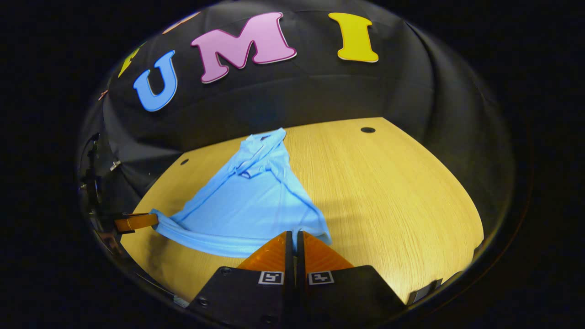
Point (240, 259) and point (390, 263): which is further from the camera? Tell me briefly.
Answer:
Point (240, 259), it's more distant.
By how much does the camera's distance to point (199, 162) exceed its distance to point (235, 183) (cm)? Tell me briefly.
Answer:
It's 18.4 centimeters deeper.
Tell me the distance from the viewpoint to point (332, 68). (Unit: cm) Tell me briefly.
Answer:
I'd say 38.6 centimeters.
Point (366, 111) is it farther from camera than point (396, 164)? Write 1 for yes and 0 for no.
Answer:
1
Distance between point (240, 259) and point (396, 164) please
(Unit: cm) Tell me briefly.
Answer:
My estimate is 36.6 centimeters.
